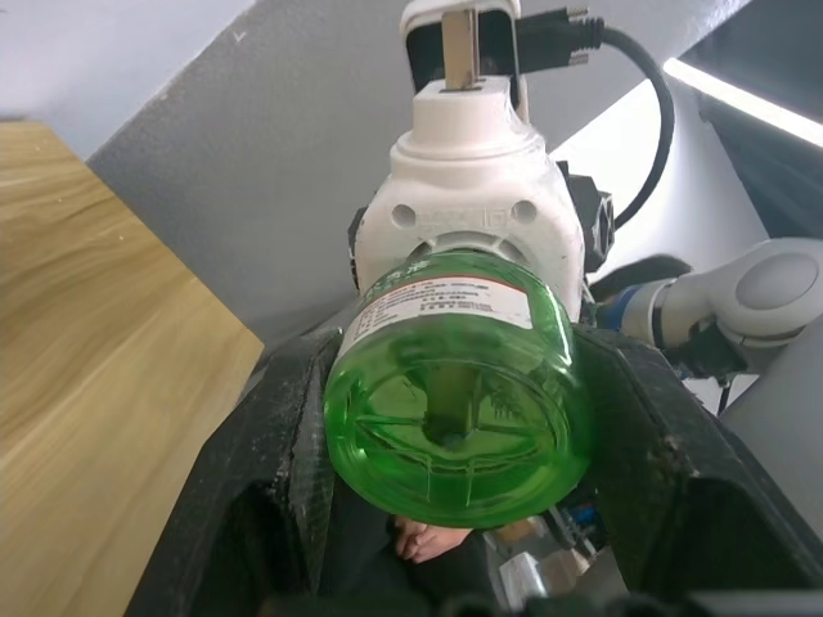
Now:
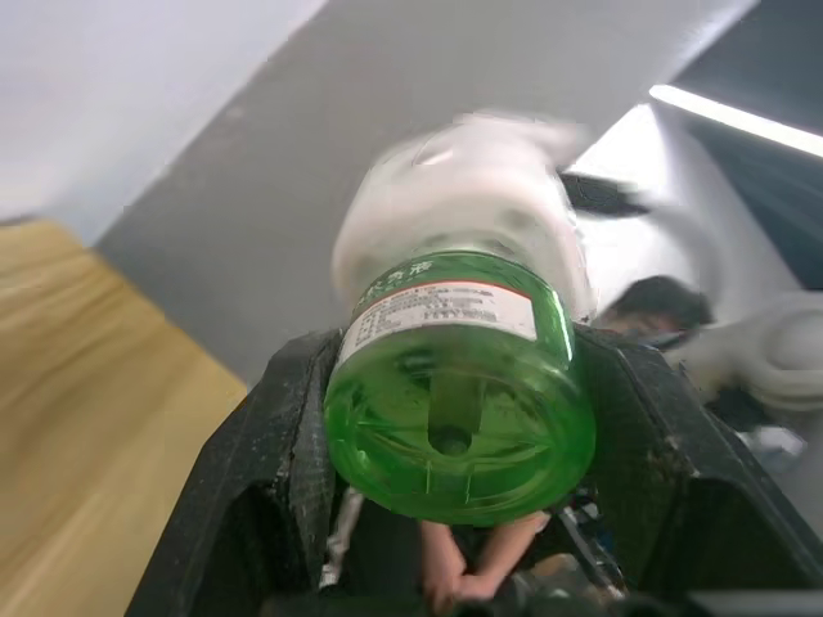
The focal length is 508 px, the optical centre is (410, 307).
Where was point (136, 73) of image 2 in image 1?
out of view
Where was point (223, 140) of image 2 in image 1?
[226, 64]
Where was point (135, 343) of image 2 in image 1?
[125, 255]
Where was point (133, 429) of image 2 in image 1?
[117, 334]
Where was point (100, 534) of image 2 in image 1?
[80, 424]
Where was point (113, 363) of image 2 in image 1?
[102, 270]
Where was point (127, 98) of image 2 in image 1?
out of view
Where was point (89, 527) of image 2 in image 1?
[69, 416]
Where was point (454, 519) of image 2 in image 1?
on the gripper
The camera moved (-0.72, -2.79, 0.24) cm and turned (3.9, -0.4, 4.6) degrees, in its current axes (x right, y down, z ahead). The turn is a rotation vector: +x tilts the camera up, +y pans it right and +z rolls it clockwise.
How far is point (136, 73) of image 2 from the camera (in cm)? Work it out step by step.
Same point in image 1: out of view, so can't triangulate
Depth ≈ 39.0 cm
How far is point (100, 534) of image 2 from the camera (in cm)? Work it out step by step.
Same point in image 1: (80, 424)
Lens distortion: small
With the camera's turn undone = (80, 424) rotated by (-3.9, 0.4, -4.6) degrees = (90, 487)
Disparity in y = 487 - 534 = -47 px
Pixels from centre = 487 - 307 = 180 px
Depth = (focal length * move down - pixels from centre * move ahead) / disparity = (508 * (-2.79) - 180 * 0.24) / (-47) = (-1417.32 - 43.2) / (-47) = -1460.52 / (-47) = 31.1 cm
